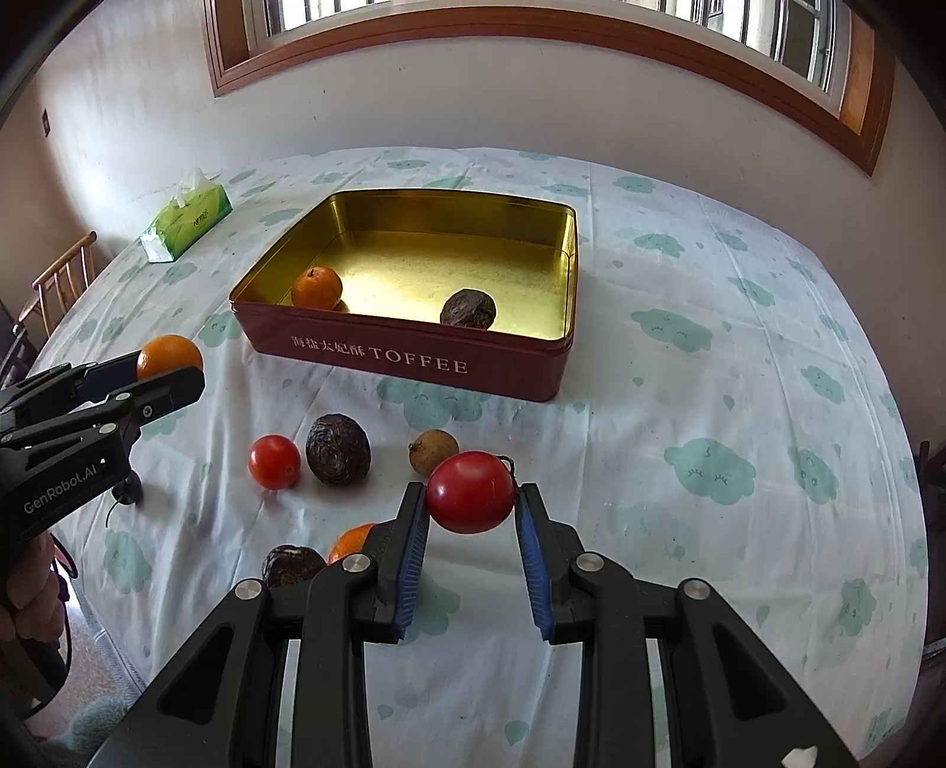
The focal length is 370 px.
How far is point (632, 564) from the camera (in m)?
0.162
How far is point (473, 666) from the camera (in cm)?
13.7
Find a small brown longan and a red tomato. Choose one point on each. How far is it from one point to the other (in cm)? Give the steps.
Small brown longan: at (427, 451), depth ~ 17.9 cm
Red tomato: at (472, 492), depth ~ 10.6 cm
Gap in the image plane ~ 2.2 cm
Depth gap = 17.9 - 10.6 = 7.3 cm
Total distance = sqrt(gap in the image plane**2 + depth gap**2) = sqrt(2.2**2 + 7.3**2) = 7.6 cm
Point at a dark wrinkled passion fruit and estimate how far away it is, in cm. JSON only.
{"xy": [339, 449], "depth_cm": 17.5}
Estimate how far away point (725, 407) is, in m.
0.215
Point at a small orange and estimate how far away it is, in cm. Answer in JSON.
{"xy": [317, 287], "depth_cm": 24.5}
